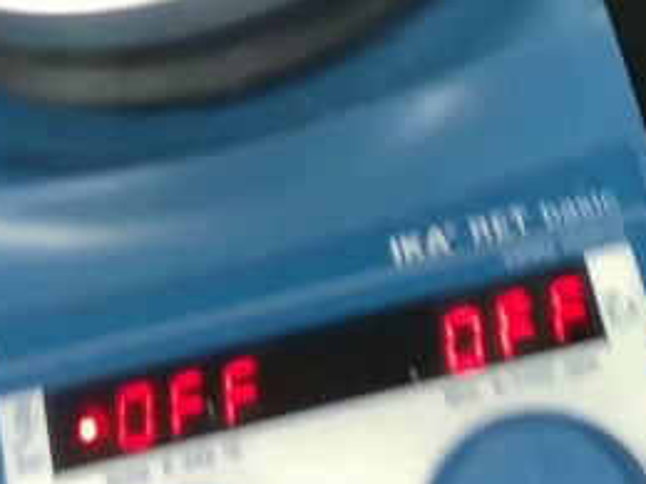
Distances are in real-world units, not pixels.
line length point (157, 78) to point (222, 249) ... 3.8 centimetres
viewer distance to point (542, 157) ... 29.1 centimetres
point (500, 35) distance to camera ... 30.6 centimetres
